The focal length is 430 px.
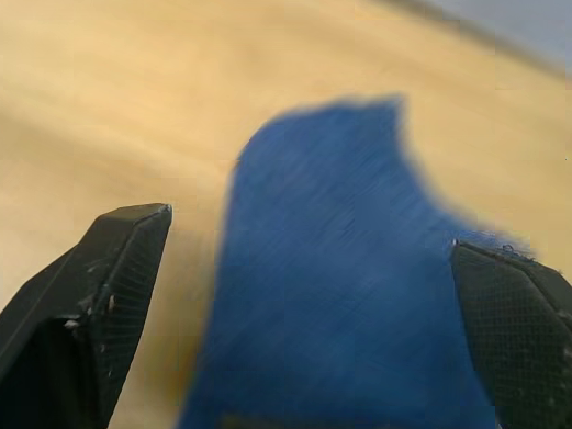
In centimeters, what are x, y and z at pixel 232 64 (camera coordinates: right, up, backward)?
(-2.0, 5.4, -15.7)

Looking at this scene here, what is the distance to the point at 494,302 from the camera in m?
0.085

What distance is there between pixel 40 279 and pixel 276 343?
5.6 centimetres

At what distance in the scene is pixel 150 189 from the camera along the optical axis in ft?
0.427

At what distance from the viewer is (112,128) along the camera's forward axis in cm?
14.0

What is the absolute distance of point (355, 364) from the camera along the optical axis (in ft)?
0.342

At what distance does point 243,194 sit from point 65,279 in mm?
69

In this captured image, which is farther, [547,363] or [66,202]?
[66,202]

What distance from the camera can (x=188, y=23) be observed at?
16.4 cm

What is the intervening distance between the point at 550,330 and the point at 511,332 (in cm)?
1.0

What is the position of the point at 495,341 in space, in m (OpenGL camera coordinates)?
(0.040, -0.024, -0.083)

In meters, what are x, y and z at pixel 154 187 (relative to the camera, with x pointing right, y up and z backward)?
(-0.040, 0.008, -0.130)

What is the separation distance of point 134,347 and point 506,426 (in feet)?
0.220

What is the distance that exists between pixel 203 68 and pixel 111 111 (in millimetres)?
36

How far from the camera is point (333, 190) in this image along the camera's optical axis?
0.131 metres

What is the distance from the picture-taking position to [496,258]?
8.7cm

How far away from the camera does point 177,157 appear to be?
0.444 ft

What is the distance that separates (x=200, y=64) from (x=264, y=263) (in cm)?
8.2

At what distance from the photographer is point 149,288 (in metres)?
0.083
